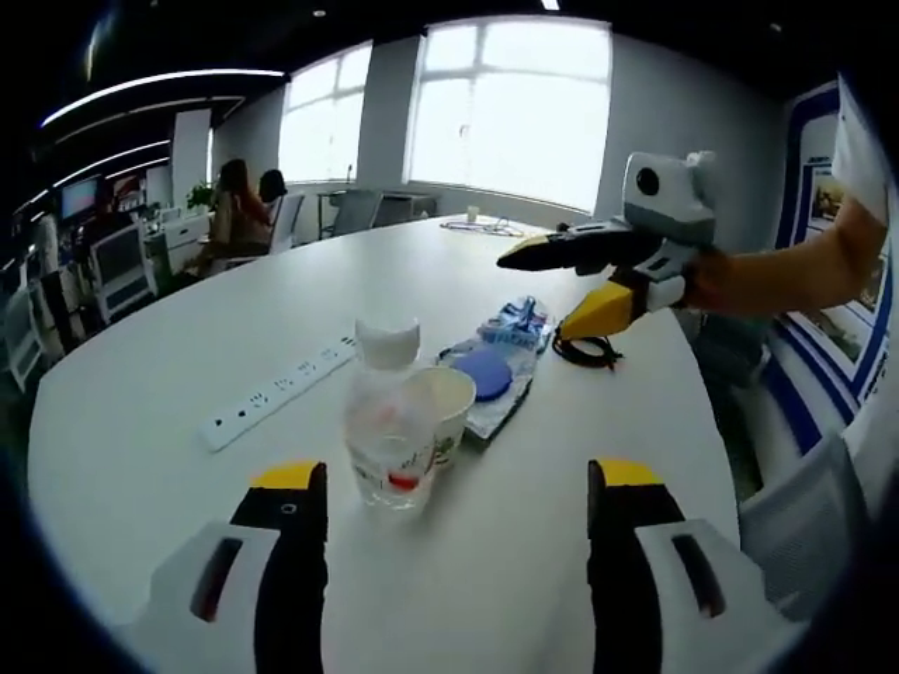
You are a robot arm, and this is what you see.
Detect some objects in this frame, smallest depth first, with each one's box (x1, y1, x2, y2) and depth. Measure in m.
1. white paper cup: [355, 319, 420, 369]; 0.137 m
2. clear plastic bottle: [344, 320, 437, 514]; 0.152 m
3. white power strip: [201, 337, 355, 452]; 0.249 m
4. white paper cup: [412, 366, 476, 466]; 0.256 m
5. blue round lid: [452, 347, 513, 402]; 0.390 m
6. black coiled cable: [552, 330, 624, 371]; 0.474 m
7. office chair: [322, 190, 383, 237]; 1.298 m
8. office chair: [211, 194, 305, 275]; 1.392 m

